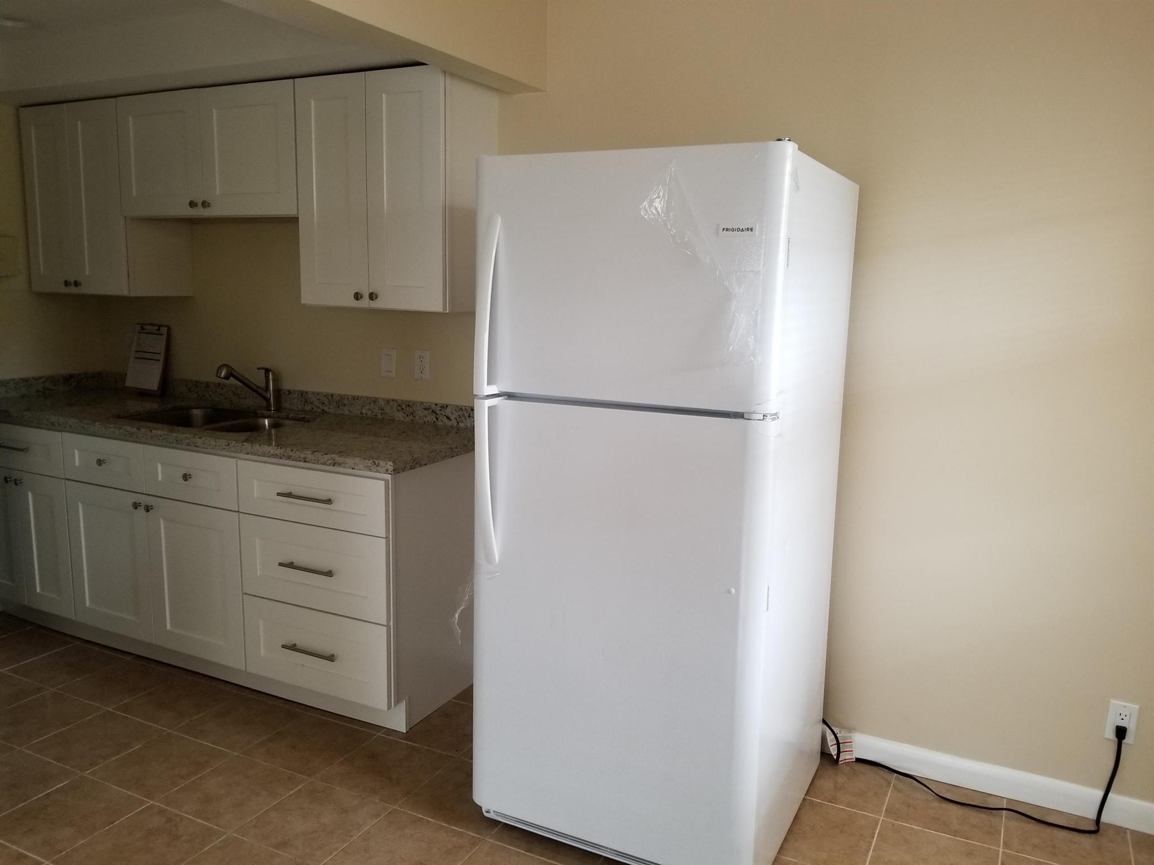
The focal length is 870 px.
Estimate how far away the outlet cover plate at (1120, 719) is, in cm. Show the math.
Edge pixels: (1117, 700), (1111, 739)
Physical size ≈ 10.7 cm
Size in the image = √((1117 − 1111)² + (739 − 700)²) = 39 px
Depth = focal length × physical size / size in the image = 870 × 10.7 / 39 = 238.7 cm
